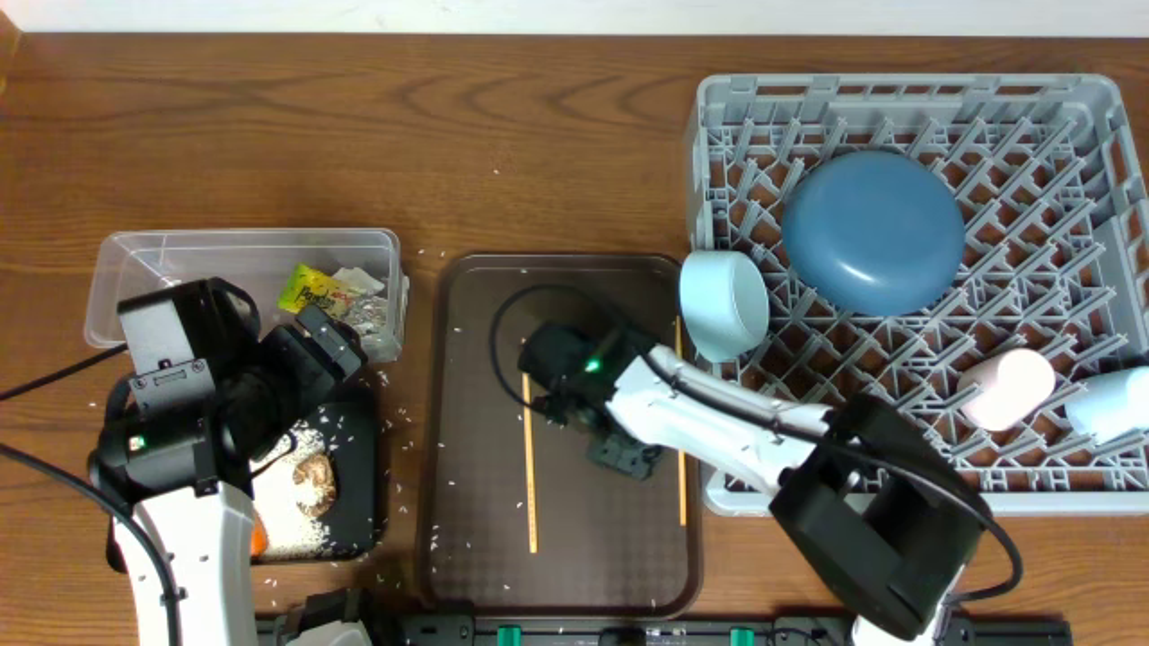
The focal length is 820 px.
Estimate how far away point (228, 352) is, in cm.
57.0
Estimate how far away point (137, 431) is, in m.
0.48
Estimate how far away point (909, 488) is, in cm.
49.4
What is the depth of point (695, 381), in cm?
57.5
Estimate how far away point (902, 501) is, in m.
0.49
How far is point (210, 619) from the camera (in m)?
0.44
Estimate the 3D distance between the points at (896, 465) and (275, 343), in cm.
46.0
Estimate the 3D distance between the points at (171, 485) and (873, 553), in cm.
39.9
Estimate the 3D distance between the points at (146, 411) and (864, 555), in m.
0.45
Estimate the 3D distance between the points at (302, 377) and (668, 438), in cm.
29.1
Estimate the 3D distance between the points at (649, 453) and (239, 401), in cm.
40.2
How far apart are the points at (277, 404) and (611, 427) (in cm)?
25.5
